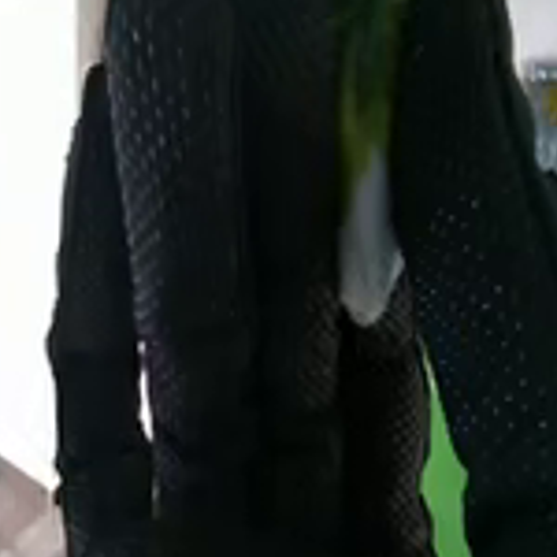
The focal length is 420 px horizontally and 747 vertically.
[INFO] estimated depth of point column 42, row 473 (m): 2.76
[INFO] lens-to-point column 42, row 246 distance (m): 2.51
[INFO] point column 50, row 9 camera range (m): 2.33
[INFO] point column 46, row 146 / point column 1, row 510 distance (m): 1.54
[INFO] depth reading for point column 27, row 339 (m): 2.63
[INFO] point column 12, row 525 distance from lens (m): 2.72
